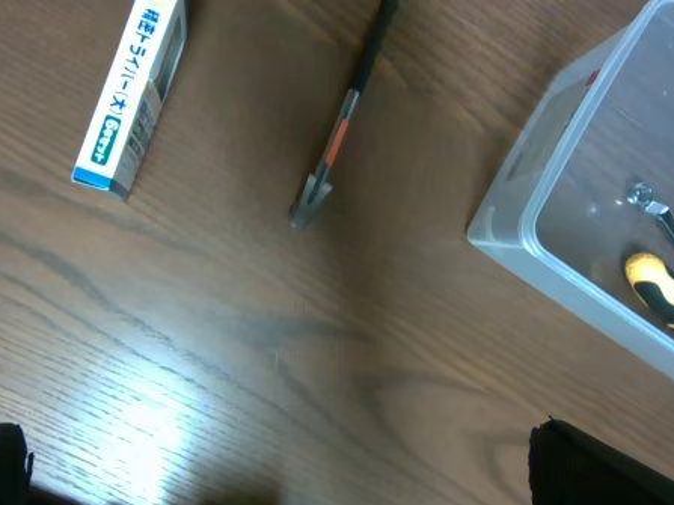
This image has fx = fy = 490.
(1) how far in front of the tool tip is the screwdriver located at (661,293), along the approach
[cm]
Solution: roughly 26.6 cm
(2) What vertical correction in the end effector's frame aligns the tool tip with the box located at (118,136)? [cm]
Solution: up 2.1 cm
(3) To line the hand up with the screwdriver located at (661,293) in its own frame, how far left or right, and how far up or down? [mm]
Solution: right 291 mm, then down 111 mm
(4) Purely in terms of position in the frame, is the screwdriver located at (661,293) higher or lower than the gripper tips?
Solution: higher
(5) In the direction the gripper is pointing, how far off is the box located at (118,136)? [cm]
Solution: roughly 20.6 cm
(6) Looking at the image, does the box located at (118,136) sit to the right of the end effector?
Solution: no
